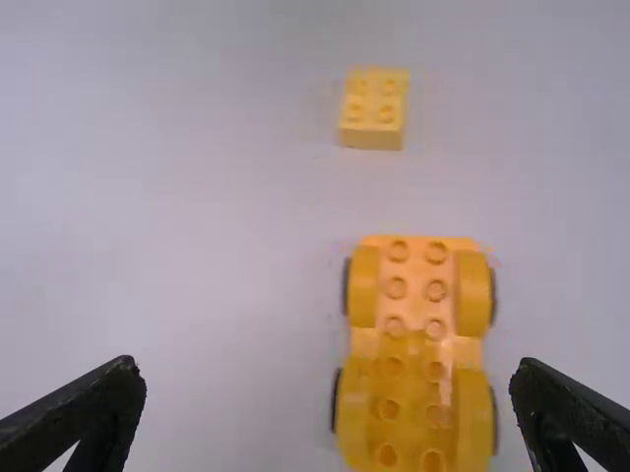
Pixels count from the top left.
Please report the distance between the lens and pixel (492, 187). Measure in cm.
Roughly 19.2 cm
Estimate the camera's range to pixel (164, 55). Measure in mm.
Roughly 257 mm
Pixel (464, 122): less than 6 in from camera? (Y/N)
N
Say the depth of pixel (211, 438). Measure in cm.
Roughly 17.9 cm
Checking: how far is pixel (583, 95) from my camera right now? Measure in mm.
Roughly 199 mm
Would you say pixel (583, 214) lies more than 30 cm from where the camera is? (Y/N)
N
